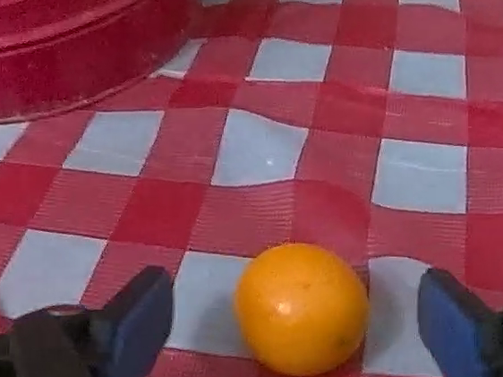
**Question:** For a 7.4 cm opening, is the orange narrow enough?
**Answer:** yes

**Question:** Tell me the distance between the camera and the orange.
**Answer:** 14.4 cm

